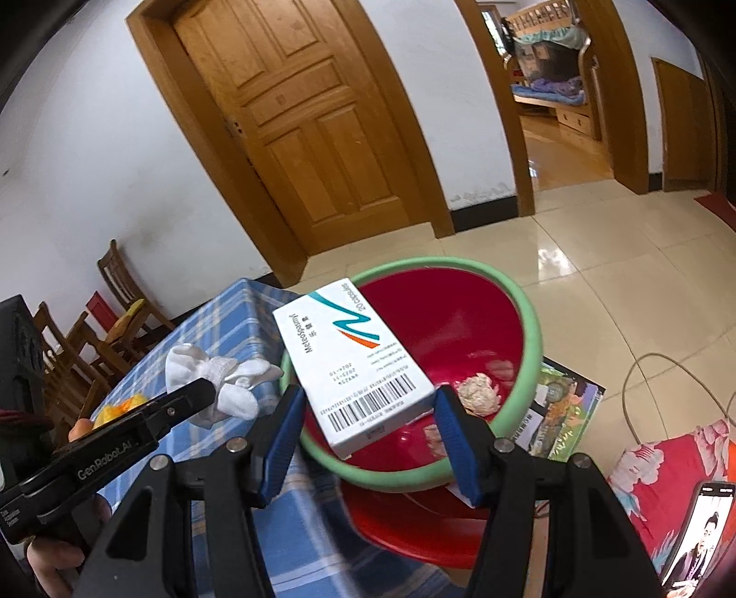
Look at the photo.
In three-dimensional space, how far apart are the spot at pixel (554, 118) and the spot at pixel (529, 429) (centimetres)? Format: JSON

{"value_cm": 412.3}

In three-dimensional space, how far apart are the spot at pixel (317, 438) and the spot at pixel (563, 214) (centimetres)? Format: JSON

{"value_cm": 145.4}

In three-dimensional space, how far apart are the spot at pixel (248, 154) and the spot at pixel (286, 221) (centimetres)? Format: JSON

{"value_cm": 47.2}

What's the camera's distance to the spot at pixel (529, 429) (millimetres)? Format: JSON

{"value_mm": 355}

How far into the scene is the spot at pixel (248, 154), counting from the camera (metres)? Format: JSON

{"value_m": 1.247}

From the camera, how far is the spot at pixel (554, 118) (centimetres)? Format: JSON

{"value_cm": 238.4}

